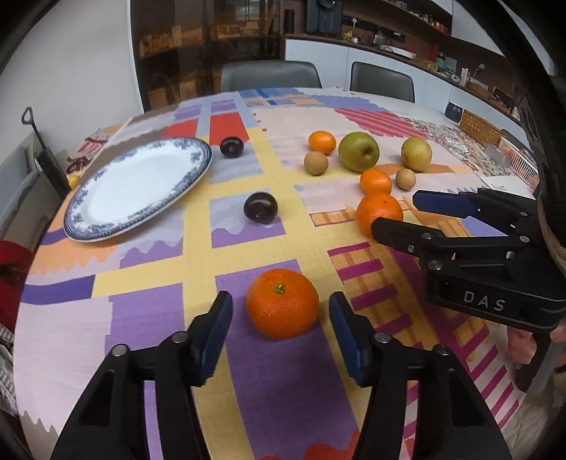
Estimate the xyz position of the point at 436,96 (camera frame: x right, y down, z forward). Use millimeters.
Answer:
(1310, -1214, 1159)

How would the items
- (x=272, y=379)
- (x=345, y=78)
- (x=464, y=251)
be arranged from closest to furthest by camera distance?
1. (x=464, y=251)
2. (x=272, y=379)
3. (x=345, y=78)

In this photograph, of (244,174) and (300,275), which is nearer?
(300,275)

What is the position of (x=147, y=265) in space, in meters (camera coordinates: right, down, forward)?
(-0.109, 0.020, 0.154)

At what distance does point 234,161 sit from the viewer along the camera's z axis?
10.01 inches

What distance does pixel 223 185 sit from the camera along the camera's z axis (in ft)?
0.72

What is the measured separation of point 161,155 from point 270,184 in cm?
18.4

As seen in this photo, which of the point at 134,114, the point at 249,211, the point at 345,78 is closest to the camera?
the point at 249,211

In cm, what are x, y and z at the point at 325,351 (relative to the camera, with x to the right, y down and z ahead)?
(2.7, 6.7, 11.8)

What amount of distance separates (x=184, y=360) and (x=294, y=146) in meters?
0.28

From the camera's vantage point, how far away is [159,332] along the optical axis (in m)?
0.12

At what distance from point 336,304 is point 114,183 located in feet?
1.01

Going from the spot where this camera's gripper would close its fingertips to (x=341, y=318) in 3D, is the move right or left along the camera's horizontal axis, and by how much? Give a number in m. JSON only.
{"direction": "right", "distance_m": 0.028}

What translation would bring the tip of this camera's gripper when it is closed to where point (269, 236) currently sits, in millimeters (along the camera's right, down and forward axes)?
(-9, -38, 46)

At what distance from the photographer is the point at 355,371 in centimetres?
6.8

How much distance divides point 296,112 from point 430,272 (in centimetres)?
42.5

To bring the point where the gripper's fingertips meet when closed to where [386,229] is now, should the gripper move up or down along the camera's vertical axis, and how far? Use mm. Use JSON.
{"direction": "up", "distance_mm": 42}

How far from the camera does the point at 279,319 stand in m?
0.10

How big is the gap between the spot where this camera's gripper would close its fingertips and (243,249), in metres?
0.05

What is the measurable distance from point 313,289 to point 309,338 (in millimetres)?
34

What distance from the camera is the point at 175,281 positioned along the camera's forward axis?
147 mm

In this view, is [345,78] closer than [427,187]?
No

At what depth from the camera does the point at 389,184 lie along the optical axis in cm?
19.5

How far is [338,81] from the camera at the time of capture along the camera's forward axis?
1.04 meters

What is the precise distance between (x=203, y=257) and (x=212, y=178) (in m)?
0.11

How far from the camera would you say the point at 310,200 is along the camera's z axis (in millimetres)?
206

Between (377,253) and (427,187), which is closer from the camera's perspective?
(377,253)
